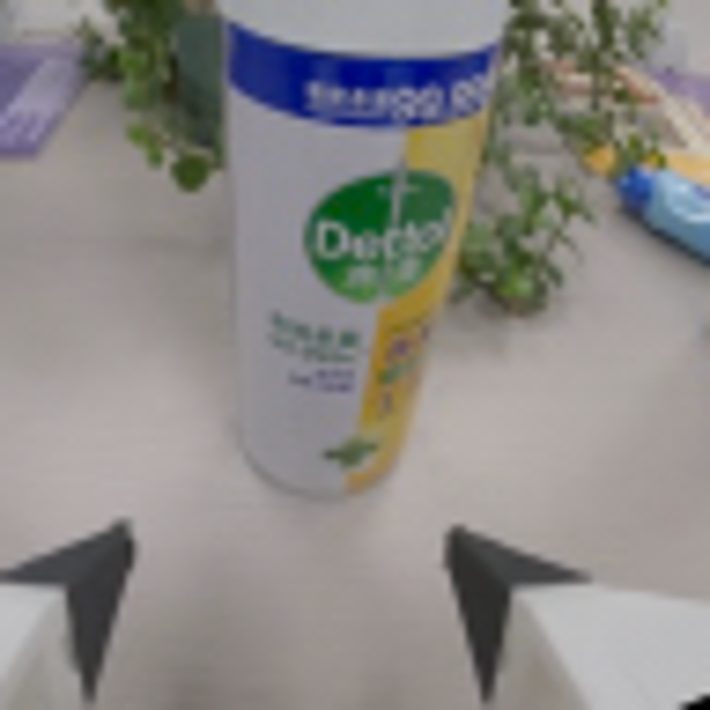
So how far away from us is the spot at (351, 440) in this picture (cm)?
20.3 cm
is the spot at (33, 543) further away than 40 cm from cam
No
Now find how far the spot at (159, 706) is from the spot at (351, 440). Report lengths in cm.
10.6 cm
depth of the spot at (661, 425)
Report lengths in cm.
26.4 cm
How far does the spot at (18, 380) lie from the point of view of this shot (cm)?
24.6 cm
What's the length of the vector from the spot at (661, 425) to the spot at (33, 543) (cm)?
25.6 cm
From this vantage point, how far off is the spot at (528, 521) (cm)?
23.1 cm
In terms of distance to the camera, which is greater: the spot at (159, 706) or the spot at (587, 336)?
The spot at (587, 336)
